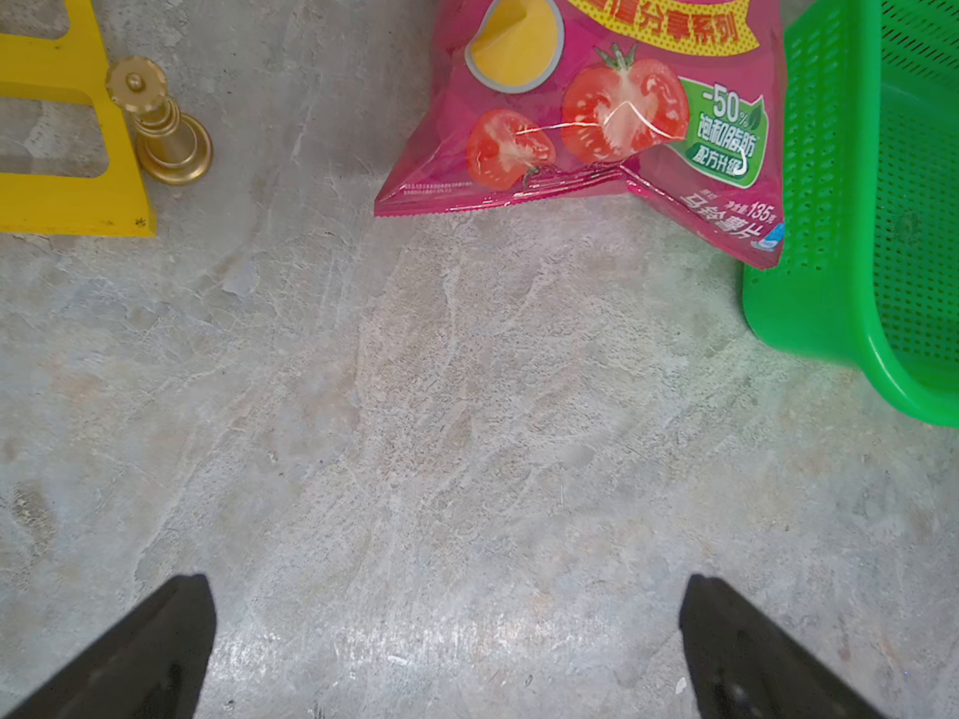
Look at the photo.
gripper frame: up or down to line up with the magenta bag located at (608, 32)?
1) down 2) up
2)
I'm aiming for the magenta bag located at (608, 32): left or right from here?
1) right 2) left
1)
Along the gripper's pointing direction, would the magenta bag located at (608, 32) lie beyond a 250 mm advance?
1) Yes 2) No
2)
